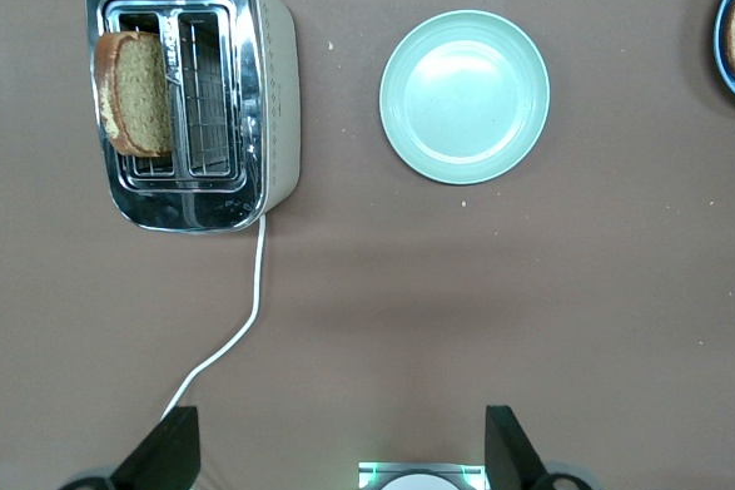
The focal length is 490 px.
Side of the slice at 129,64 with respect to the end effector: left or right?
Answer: Left.
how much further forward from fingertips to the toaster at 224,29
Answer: ~26.6 cm.
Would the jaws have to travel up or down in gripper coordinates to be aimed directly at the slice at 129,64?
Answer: Up.
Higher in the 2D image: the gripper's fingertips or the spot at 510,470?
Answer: The gripper's fingertips.
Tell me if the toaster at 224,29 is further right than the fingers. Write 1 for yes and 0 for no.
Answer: 0
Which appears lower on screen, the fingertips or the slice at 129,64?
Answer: The fingertips.
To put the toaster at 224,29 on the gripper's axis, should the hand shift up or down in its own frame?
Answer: Up.
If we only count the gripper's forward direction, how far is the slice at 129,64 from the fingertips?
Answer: ~25.1 cm.
